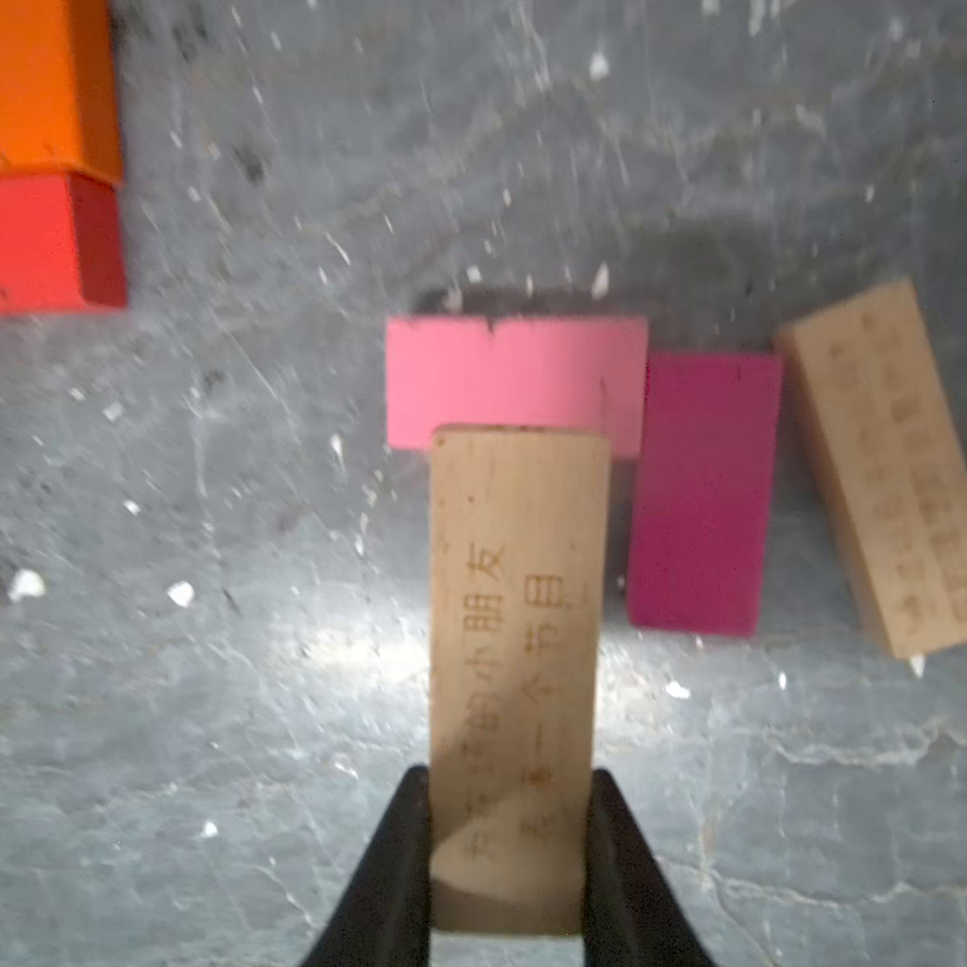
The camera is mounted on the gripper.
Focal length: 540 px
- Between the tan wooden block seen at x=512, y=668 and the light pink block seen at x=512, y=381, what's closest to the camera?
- Looks like the tan wooden block.
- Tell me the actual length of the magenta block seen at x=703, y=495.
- About 60 mm.
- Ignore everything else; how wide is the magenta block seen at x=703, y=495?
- roughly 31 mm
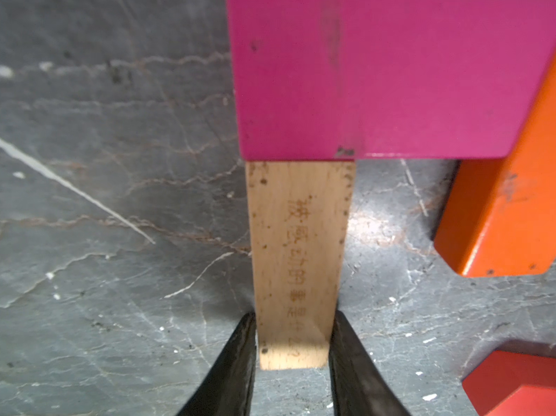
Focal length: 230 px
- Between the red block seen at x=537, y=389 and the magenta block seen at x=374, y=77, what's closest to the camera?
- Looks like the magenta block.
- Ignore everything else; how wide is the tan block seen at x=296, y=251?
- roughly 24 mm
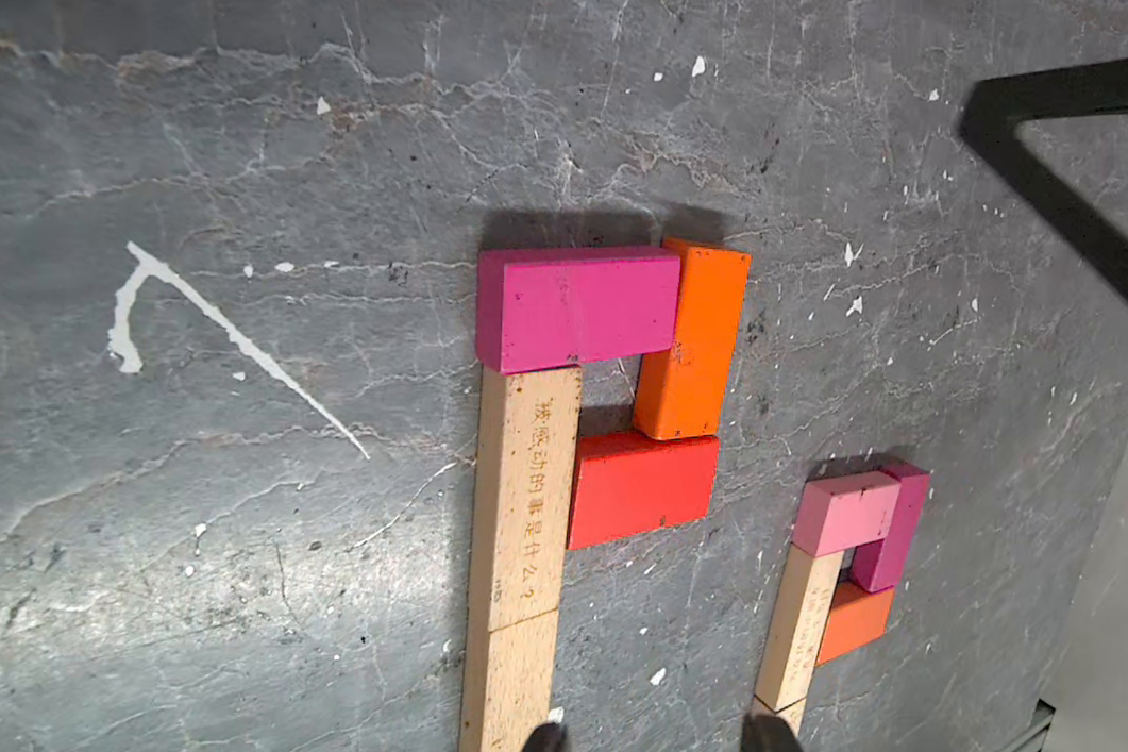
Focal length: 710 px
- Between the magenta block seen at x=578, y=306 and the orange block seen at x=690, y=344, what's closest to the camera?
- Looks like the magenta block.
